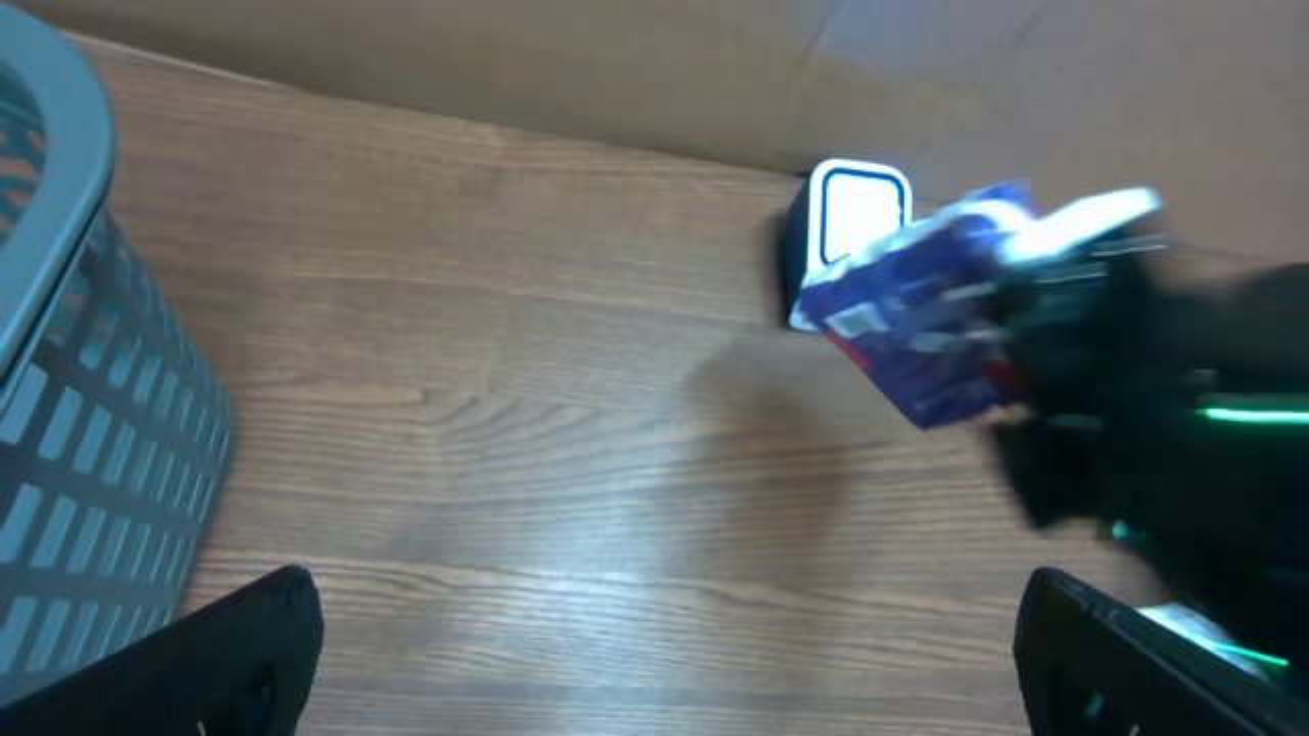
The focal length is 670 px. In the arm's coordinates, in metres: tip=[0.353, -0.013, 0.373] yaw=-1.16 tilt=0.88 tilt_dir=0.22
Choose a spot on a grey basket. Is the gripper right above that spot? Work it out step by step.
Grey basket: at (115, 405)
Where the gripper would land: (527, 641)
Gap right in the image ≈ -0.192 m
Gap up in the image ≈ 0.089 m
Image right, in the arm's axes = (cos(yaw), sin(yaw)) = (cos(-1.16), sin(-1.16)) = (0.399, -0.917)
Image up, in the arm's axes = (-sin(yaw), cos(yaw)) = (0.917, 0.399)
Move = gap right × image right + gap up × image up = -0.192 × (0.399, -0.917) + 0.089 × (0.917, 0.399) = (0.005, 0.212) m
New position = tip + move = (0.353, -0.013) + (0.005, 0.212) = (0.358, 0.199) m
Length of the move = √(0.005² + 0.212²) = 0.212 m
Lined up (within 0.02 m)? 0.212 ≥ 0.02, so no
